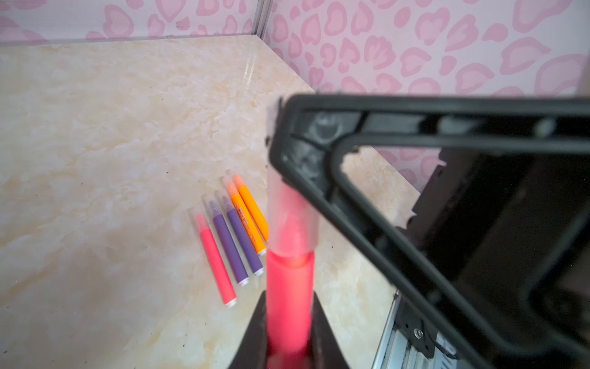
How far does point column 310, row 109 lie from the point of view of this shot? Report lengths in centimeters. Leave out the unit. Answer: 4.2
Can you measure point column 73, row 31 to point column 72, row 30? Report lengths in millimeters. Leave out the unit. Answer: 2
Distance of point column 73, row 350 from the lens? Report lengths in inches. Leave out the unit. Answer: 7.7
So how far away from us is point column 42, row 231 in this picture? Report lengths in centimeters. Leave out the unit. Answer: 22.8
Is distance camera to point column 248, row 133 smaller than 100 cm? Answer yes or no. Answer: Yes.
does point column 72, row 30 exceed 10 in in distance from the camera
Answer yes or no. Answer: Yes.
